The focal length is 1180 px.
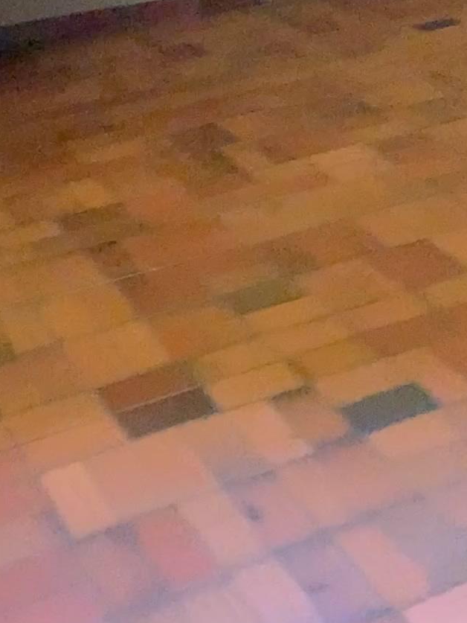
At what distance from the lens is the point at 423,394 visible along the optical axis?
2523 millimetres

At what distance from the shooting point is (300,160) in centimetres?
355

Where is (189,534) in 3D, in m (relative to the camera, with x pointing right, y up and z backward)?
(-0.08, -0.39, -2.17)

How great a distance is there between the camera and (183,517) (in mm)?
2211

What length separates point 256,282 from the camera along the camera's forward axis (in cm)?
293

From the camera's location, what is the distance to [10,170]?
352 cm

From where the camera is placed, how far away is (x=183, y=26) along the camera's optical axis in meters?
4.62

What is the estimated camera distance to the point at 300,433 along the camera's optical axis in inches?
95.2

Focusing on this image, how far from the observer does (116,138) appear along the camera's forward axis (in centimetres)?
372

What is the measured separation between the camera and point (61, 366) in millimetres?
2640
